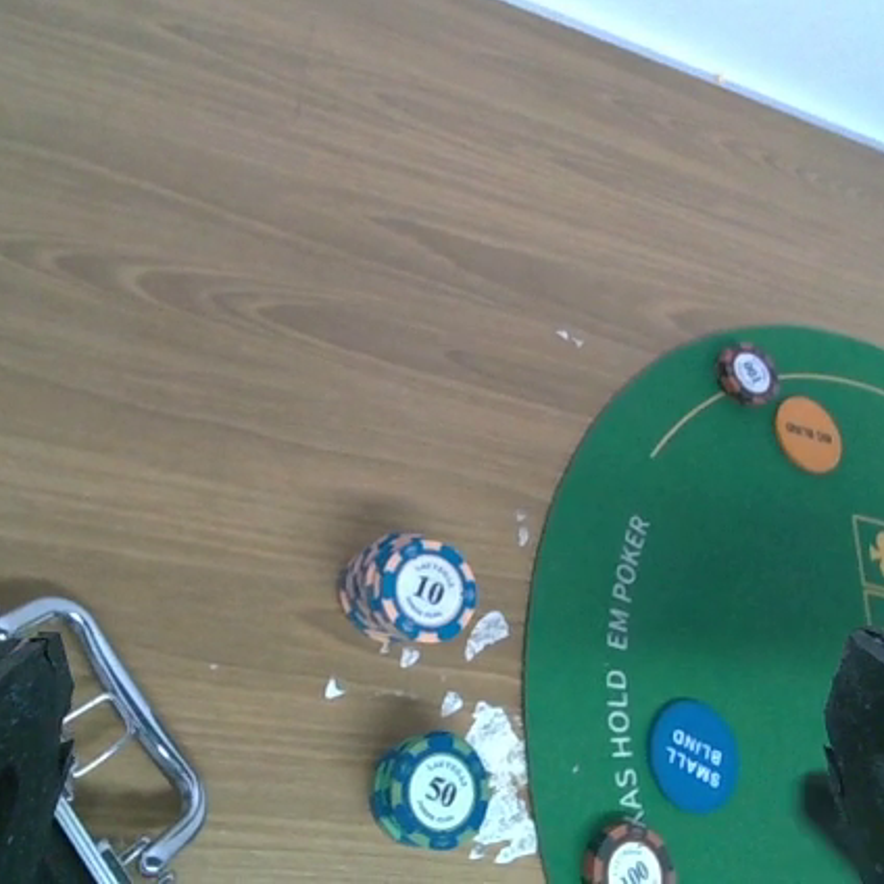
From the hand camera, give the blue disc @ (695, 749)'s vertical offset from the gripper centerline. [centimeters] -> down 24.4 centimetres
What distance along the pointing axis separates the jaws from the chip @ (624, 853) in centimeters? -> about 15.5 centimetres
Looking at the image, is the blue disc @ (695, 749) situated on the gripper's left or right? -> right
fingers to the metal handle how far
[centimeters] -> about 24.9 centimetres
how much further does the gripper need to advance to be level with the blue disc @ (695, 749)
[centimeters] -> about 20.2 centimetres
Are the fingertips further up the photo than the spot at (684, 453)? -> no
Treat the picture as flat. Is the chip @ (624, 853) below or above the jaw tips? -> below
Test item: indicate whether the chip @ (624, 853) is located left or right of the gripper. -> right
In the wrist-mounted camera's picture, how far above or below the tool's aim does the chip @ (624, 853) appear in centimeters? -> down 25.2 centimetres
